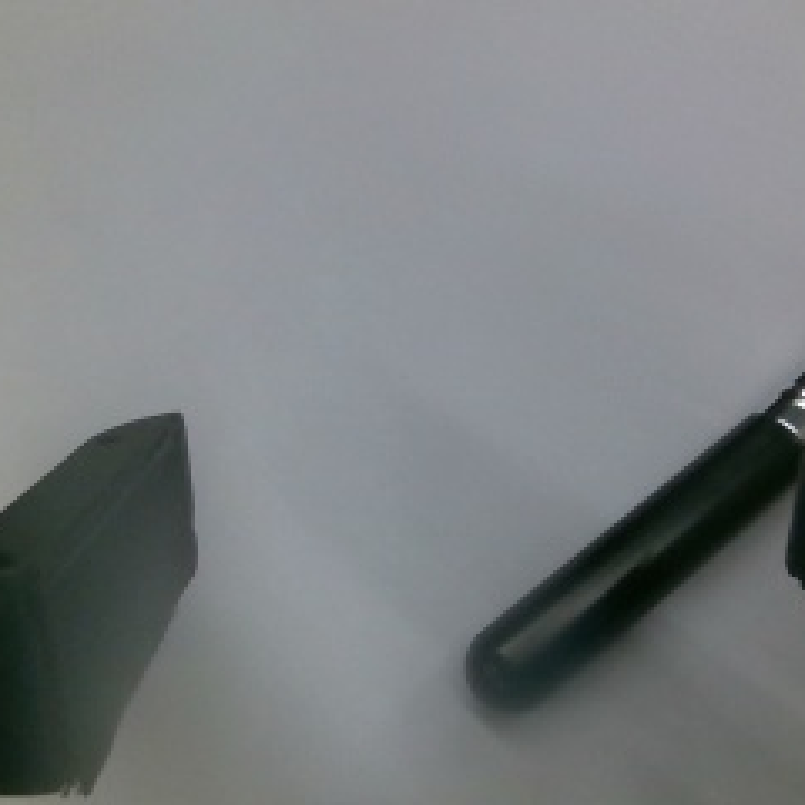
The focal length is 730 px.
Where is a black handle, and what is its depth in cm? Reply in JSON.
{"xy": [615, 578], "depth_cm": 13.5}
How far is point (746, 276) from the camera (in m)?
0.185
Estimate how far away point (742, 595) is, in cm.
14.5
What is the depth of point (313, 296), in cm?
19.8
